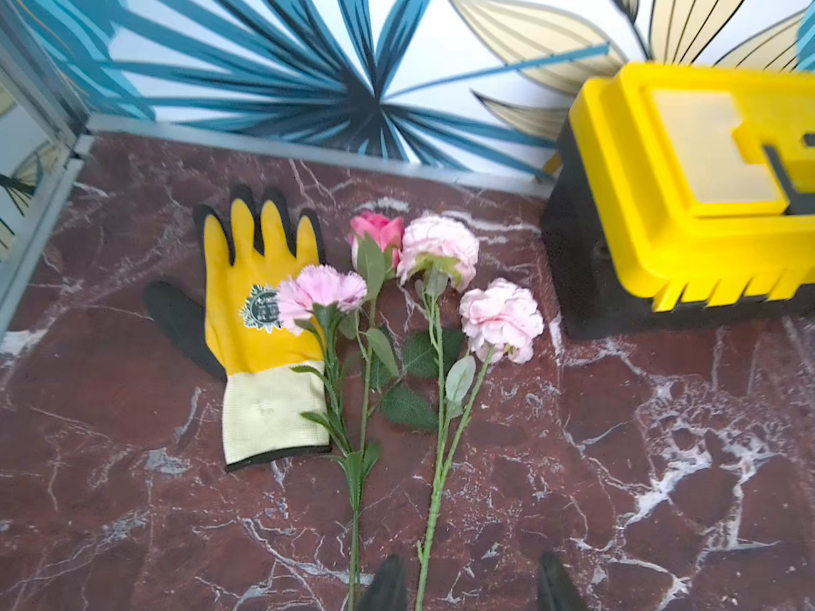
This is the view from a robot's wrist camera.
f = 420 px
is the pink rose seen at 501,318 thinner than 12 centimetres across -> yes
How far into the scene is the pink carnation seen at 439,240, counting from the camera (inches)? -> 14 inches
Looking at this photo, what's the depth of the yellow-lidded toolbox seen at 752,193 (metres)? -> 0.29 metres
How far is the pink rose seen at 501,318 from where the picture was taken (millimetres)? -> 368 millimetres
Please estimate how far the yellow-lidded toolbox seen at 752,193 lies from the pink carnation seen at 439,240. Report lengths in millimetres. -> 234 millimetres
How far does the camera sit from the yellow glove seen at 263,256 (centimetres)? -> 38 centimetres
